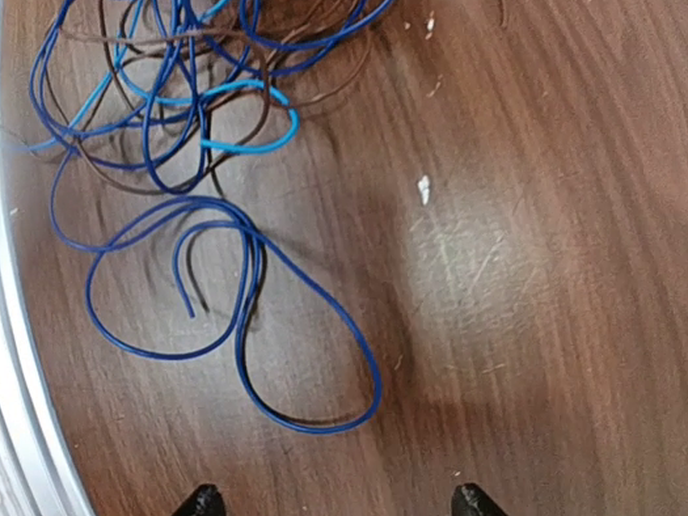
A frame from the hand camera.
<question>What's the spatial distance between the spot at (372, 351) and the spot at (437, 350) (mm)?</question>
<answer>22 mm</answer>
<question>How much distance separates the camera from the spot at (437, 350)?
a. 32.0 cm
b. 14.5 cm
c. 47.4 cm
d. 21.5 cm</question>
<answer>b</answer>
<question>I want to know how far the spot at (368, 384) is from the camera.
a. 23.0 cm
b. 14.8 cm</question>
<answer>b</answer>
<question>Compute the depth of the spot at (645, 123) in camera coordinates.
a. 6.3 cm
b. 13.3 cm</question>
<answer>b</answer>
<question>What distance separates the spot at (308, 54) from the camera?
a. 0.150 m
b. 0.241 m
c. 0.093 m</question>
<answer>a</answer>
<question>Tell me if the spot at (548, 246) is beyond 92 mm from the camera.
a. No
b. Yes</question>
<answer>b</answer>
